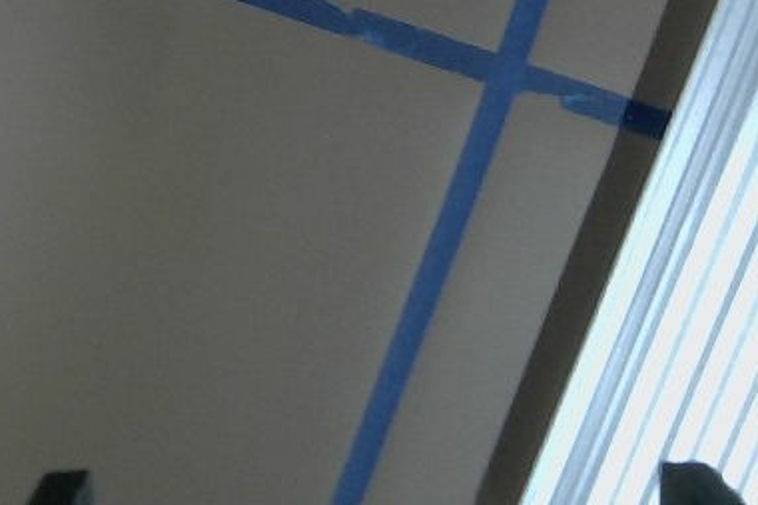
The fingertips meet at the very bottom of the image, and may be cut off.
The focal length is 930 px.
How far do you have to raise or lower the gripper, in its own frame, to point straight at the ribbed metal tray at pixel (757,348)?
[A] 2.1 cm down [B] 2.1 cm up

[A] 2.1 cm down

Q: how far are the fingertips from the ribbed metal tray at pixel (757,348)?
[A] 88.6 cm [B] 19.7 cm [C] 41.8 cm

[B] 19.7 cm

